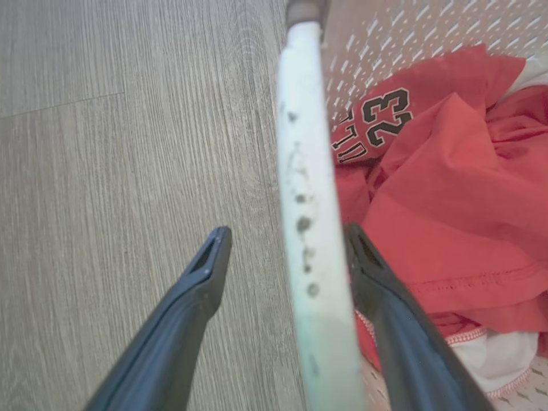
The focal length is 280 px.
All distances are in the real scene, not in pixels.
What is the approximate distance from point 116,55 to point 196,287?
0.253 meters

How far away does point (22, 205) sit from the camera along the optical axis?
23.2 centimetres

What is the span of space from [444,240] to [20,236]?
1.014ft

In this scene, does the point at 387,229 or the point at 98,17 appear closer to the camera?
the point at 387,229

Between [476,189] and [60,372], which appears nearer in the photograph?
[476,189]

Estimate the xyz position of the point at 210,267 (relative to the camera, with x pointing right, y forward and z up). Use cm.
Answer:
(-1.9, 8.5, -1.8)

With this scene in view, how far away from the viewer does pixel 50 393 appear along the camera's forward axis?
0.218 m

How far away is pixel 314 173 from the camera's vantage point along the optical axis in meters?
0.063

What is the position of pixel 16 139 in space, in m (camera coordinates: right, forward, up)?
(-0.216, 0.238, 0.055)

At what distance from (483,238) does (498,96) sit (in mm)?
98

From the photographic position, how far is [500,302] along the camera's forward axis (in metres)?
0.143

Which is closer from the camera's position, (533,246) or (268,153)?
(533,246)

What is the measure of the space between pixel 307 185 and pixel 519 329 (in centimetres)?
18.8

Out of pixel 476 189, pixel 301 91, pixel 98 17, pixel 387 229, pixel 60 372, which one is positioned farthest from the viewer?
pixel 98 17

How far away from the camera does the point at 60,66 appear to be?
9.61 inches

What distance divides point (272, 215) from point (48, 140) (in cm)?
19.6

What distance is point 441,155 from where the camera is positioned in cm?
13.6

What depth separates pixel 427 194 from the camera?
0.147 m

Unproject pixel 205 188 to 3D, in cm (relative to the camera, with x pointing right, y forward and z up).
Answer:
(-5.5, 22.8, 1.4)

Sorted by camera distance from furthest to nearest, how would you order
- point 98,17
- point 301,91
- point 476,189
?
point 98,17 > point 476,189 > point 301,91

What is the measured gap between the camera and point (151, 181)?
0.229 m

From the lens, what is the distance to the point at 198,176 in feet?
0.750

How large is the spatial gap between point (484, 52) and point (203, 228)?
0.228m
